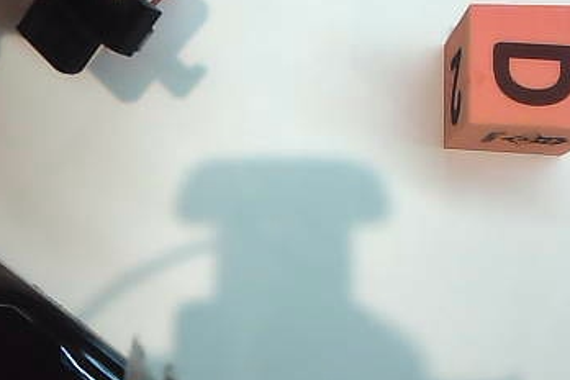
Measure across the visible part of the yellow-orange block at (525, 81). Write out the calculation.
Real size ≈ 6.2 cm
Endpoints: (525, 5), (525, 151)
Size in the image = 151 − 5 = 146 px
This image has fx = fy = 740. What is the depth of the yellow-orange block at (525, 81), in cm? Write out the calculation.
Depth = focal length × real size ÷ size in the image = 740 × 6.2 ÷ 146 = 31.4 cm
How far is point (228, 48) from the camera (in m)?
0.36
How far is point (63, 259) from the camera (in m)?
0.34
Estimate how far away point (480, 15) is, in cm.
29.7
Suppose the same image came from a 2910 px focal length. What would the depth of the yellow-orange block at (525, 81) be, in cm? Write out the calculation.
Depth = focal length × real size ÷ size in the image = 2910 × 6.2 ÷ 146 = 123.6 cm
